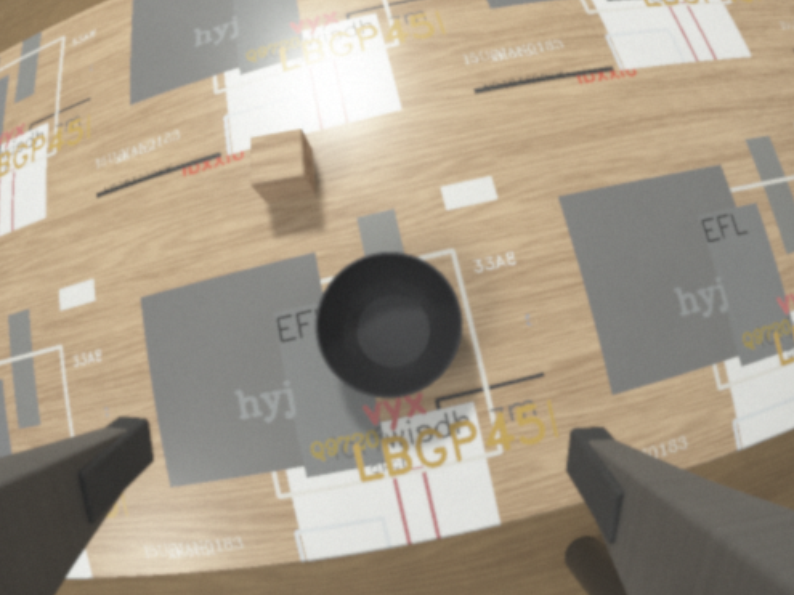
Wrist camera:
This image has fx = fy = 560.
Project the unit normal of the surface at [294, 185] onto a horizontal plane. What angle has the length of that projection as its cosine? 2°
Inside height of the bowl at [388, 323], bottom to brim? 39 mm
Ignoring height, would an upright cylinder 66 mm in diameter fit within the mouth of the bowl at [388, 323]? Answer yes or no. Yes
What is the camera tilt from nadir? 11°
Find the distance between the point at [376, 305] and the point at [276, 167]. 127 mm
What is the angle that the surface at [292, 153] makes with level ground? 1°
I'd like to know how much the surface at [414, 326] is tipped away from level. 0°
